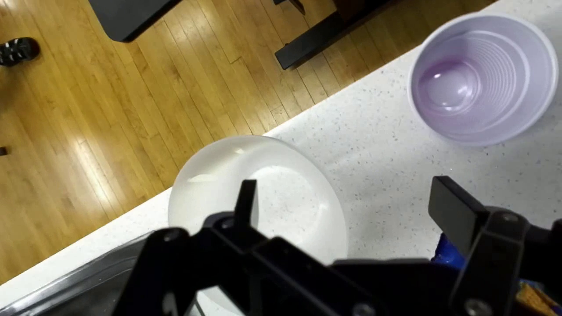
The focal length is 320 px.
How far back from the lens is the spot at (524,177)?
Depth: 34.5 centimeters.
The spot at (122,15) is how far from the camera?
Roughly 38.7 centimeters from the viewpoint.
For this image, determine the depth of the spot at (75,160).
Looks like 186.6 centimeters.
